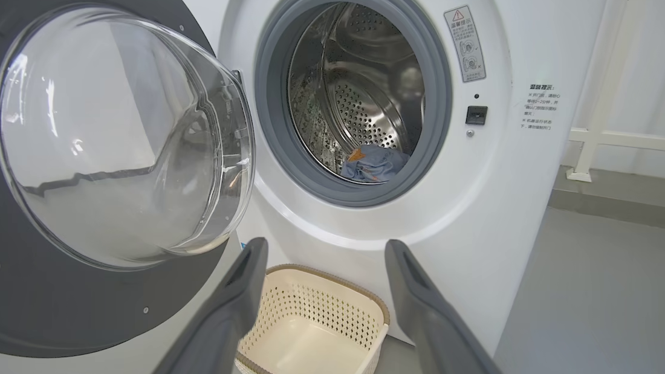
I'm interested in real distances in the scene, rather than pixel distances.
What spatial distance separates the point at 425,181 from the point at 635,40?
862mm

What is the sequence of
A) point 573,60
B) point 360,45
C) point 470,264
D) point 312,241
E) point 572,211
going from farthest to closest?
point 572,211 → point 360,45 → point 312,241 → point 470,264 → point 573,60

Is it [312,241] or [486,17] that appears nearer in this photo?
[486,17]

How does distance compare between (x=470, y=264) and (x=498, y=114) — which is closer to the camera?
(x=498, y=114)

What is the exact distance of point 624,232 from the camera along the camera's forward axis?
0.826m

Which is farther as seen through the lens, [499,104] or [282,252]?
[282,252]

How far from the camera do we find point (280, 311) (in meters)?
0.615

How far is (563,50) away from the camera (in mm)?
282

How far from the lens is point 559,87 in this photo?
294 millimetres

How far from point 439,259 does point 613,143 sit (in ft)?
2.678

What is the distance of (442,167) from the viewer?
0.401 meters

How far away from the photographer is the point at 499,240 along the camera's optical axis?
38.4cm

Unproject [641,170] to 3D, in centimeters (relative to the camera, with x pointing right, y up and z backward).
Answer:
(98.6, 5.5, -94.2)

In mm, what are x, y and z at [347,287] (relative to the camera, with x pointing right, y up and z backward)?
(28, -191, -548)

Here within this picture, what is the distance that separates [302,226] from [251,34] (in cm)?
34.1

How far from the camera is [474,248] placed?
403 mm

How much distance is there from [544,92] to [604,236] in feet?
2.578

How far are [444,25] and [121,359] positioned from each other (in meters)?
0.810

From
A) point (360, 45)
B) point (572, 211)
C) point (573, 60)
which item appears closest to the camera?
point (573, 60)

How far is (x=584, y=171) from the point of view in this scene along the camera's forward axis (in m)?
0.915

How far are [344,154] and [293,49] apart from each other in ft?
1.046

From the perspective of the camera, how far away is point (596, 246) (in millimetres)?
786

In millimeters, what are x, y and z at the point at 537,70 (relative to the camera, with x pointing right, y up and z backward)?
(202, 115, -298)
